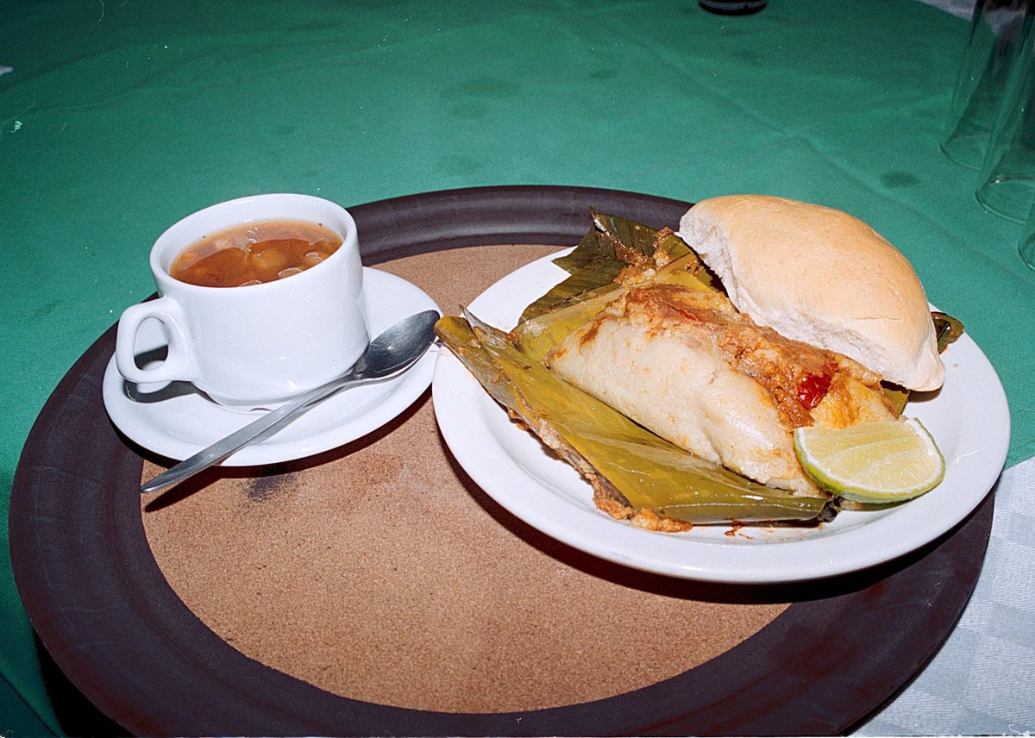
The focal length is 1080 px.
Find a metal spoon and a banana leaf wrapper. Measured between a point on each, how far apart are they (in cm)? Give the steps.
Metal spoon: at (363, 371), depth: about 48.3 cm
Banana leaf wrapper: at (601, 427), depth: about 46.7 cm
Offset across the image: about 10.8 cm
Depth offset = 48.3 - 46.7 = 1.6 cm
Straight-line distance = sqrt(offset across the image^2 + depth offset^2) = sqrt(10.8^2 + 1.6^2) = 10.9 cm
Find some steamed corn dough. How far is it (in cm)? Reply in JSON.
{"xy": [714, 381], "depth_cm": 44.4}
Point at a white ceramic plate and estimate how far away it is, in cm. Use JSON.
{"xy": [710, 545], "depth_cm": 39.1}
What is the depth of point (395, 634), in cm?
40.4
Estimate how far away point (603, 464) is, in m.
0.434
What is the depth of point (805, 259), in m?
0.464
